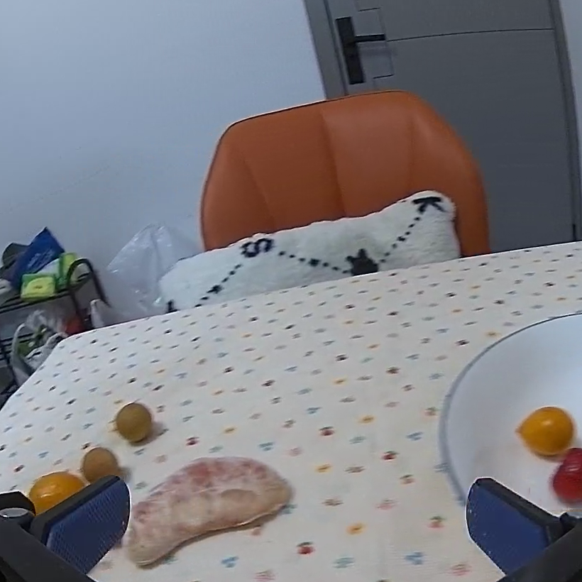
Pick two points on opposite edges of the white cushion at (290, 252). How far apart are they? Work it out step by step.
Actual size ≈ 47.4 cm
Edge pixels: (162, 277), (453, 222)
Size in pixels = √((453 - 162)² + (277 - 222)²) = 296 px
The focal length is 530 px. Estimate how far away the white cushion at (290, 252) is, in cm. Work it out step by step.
Depth = focal length × actual size / size in pixels = 530 × 47.4 / 296 = 84.9 cm
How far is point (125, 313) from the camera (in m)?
2.03
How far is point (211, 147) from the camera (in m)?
1.76
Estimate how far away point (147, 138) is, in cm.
175.3
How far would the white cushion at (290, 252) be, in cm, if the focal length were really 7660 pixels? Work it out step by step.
Depth = focal length × actual size / size in pixels = 7660 × 47.4 / 296 = 1226.6 cm
